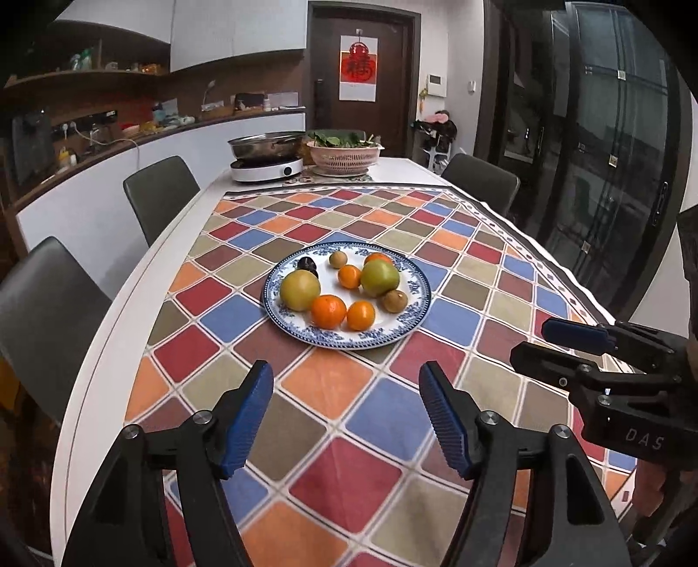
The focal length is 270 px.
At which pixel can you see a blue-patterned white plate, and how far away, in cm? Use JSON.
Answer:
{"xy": [412, 301], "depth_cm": 32.9}

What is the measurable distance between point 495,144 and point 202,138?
216.9 cm

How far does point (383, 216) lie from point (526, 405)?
1.503 feet

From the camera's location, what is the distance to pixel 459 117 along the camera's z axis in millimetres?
1698

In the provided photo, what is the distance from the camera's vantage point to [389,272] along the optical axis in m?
0.32

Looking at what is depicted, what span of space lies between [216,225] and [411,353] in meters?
0.48

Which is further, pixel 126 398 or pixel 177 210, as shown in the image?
pixel 177 210

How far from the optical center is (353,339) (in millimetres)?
278

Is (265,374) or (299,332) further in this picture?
(299,332)

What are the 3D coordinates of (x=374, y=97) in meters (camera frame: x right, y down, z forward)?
(0.255, -1.779, 1.909)

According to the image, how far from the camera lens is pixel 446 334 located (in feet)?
0.98

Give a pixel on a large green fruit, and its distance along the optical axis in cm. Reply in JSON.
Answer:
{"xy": [380, 279], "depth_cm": 31.4}

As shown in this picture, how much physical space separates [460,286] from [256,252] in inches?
13.06

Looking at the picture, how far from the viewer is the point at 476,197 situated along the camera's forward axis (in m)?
0.76

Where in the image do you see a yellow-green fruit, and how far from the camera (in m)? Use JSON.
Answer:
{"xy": [300, 290], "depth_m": 0.295}

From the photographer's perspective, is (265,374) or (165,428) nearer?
(265,374)

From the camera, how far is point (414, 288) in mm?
349

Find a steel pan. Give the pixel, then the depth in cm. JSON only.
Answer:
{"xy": [267, 157], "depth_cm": 72.3}

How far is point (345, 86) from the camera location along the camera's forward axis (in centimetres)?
181.0

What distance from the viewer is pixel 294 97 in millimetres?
1649

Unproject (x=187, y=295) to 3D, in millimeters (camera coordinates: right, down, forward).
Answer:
(-230, -1, 341)
